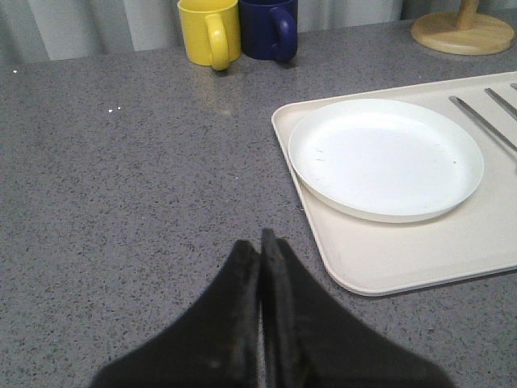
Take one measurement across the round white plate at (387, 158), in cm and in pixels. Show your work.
Physical span ~ 18.2 cm
Edge pixels: (289, 152), (483, 169)
Span in pixels = sqrt((483 - 289)**2 + (169 - 152)**2) = 195 px
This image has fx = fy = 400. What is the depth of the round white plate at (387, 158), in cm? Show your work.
Depth = focal length * physical span / span in pixels = 400 * 18.2 / 195 = 37.3 cm
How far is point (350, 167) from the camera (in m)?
0.402
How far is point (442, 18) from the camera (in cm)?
65.6
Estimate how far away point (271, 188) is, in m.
0.389
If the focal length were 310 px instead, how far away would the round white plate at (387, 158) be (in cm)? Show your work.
Depth = focal length * physical span / span in pixels = 310 * 18.2 / 195 = 28.9 cm
